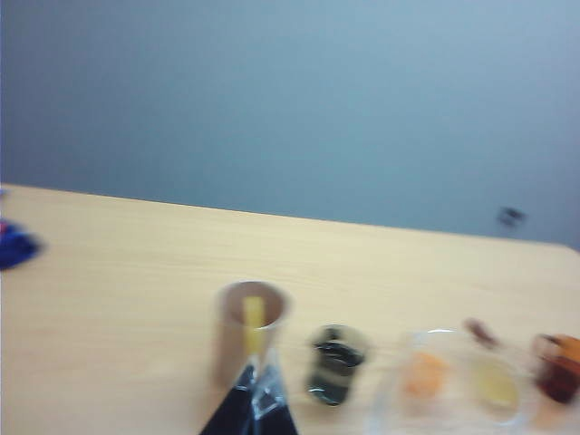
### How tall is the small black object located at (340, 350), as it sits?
5.5cm

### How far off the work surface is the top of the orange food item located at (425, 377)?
4.9cm

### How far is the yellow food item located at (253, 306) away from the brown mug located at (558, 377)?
38.5cm

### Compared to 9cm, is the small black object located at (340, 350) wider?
no

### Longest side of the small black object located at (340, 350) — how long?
7.8cm

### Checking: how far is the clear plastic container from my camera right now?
48.5cm

